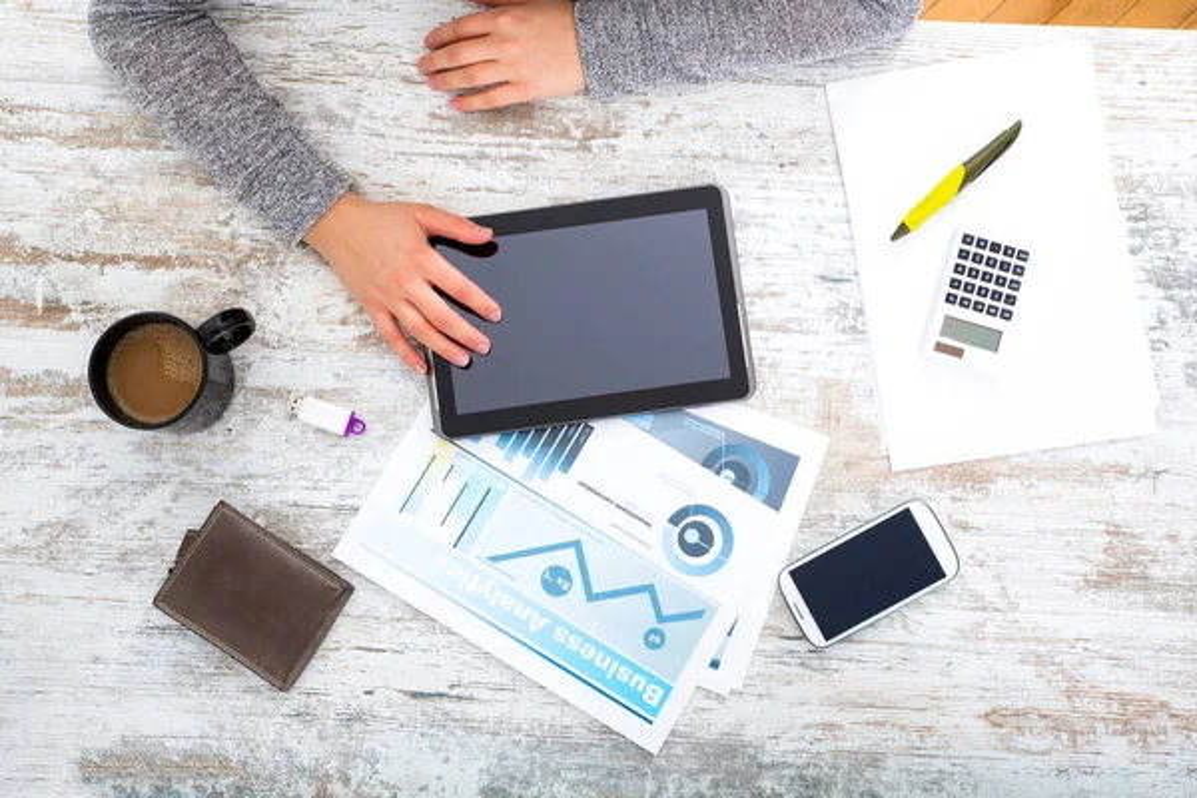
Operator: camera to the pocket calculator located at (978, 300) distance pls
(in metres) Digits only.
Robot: 0.92
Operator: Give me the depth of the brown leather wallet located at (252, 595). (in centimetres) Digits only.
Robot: 92
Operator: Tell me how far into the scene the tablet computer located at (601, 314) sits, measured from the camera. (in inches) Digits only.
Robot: 36
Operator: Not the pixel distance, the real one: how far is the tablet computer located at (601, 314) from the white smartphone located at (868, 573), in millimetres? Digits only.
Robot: 293
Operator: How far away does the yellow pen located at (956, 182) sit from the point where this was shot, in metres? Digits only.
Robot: 0.93
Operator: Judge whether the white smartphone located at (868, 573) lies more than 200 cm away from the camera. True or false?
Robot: false
